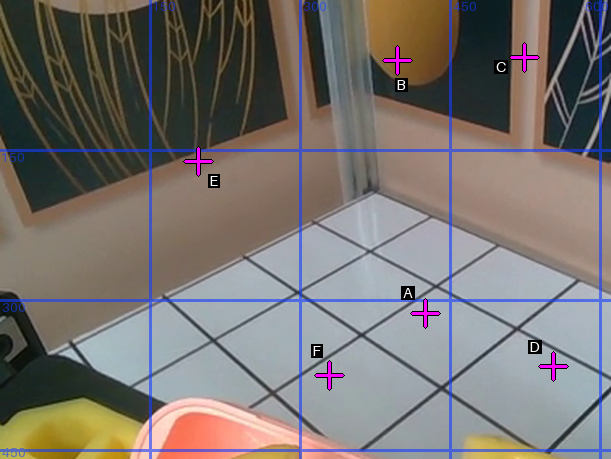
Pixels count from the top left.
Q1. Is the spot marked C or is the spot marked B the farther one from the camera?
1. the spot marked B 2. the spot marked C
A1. 1

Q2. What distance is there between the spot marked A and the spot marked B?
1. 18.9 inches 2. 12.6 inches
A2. 2

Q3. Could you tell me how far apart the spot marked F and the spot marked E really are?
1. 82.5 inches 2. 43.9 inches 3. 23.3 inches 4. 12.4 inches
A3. 4

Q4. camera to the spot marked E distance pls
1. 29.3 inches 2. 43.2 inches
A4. 1

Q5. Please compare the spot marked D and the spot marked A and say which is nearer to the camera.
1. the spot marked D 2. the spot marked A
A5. 1

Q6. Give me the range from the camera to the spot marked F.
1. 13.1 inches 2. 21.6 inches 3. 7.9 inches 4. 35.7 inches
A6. 2

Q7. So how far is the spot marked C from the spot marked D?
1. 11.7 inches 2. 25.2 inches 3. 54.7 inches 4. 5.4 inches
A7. 1

